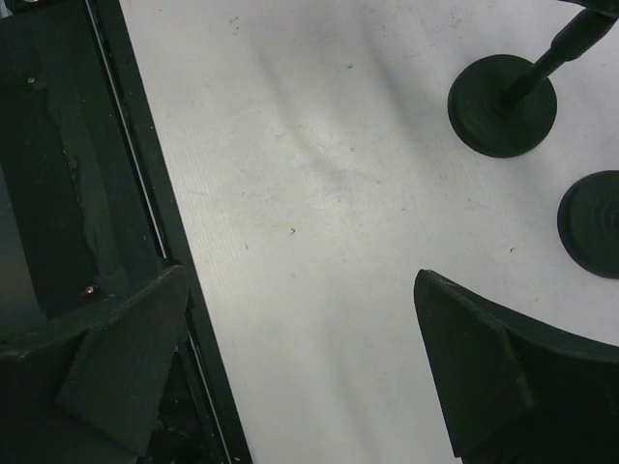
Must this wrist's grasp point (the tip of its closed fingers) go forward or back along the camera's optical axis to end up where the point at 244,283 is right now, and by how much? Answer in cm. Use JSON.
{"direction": "forward", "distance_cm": 23.7}

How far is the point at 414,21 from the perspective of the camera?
41.7cm

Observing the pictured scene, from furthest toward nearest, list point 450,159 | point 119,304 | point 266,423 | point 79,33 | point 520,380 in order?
1. point 79,33
2. point 450,159
3. point 266,423
4. point 119,304
5. point 520,380

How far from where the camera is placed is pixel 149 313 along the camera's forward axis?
11.3 centimetres

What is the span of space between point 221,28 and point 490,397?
44.7 cm

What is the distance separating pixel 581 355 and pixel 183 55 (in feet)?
1.487

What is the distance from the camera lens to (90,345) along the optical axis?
0.269 feet

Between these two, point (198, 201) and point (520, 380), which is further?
point (198, 201)

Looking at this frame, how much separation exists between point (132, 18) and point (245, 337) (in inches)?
14.75

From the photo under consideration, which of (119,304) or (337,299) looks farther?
(337,299)

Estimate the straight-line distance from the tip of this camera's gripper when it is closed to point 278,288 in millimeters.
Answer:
240

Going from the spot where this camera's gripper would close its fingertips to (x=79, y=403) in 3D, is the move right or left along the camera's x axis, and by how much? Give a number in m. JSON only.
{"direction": "left", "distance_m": 0.045}

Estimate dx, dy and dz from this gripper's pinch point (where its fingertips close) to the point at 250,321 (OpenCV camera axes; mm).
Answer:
(-55, 72, 232)

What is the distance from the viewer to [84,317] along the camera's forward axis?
93 millimetres

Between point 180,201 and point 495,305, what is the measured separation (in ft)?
1.146

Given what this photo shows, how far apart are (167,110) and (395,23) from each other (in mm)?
267

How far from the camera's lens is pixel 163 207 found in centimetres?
40.1

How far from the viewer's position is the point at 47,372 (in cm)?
6.9

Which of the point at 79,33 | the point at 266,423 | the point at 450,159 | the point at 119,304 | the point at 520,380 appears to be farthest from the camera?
the point at 79,33

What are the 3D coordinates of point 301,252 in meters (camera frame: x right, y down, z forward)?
(-0.006, 0.022, 0.388)

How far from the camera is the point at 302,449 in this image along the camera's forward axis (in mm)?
365

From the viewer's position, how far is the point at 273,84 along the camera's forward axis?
0.412 meters

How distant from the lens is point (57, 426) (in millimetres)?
72

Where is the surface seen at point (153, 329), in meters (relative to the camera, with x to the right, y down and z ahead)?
(-0.048, 0.030, 0.117)

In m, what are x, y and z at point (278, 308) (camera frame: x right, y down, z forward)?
(-0.030, 0.078, 0.382)

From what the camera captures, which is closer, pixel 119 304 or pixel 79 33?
pixel 119 304

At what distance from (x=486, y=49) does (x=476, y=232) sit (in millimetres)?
202
